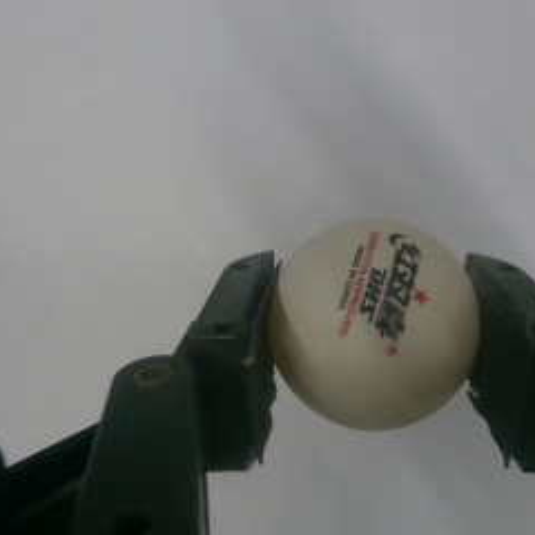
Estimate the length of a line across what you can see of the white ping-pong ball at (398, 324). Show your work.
True size ≈ 3.7 cm
Edge pixels: (273, 324), (478, 324)
Size in pixels = 478 - 273 = 205 px
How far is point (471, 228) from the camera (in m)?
0.227
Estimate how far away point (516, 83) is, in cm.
23.9
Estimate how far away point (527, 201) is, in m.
0.231
